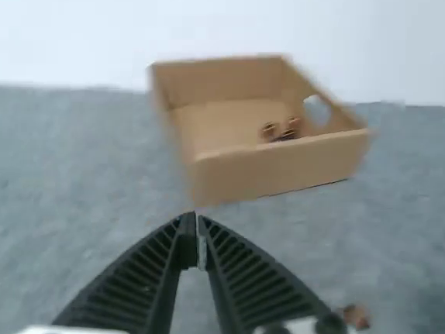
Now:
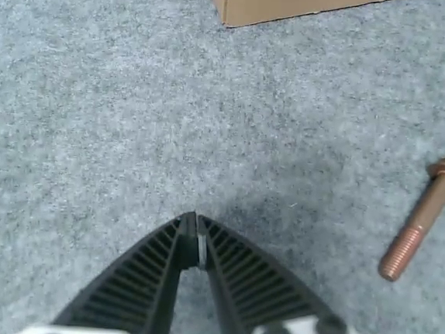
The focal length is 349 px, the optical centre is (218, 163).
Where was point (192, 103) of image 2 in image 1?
hidden
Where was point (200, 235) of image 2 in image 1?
on the gripper
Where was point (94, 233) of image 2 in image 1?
out of view
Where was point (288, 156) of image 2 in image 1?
hidden
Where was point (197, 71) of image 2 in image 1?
hidden
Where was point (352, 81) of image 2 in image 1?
[283, 246]
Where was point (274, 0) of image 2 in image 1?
[227, 191]
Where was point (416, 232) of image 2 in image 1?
out of view
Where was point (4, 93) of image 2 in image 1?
[31, 261]
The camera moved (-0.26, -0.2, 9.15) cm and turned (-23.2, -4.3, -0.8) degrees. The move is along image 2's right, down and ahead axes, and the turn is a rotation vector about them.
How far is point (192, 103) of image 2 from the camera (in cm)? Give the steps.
Same point in image 1: hidden, so can't triangulate
Estimated depth ≈ 20.7 cm
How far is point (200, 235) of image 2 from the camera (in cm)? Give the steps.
Same point in image 1: it moves with the camera, so can't triangulate
Estimated depth ≈ 11.7 cm
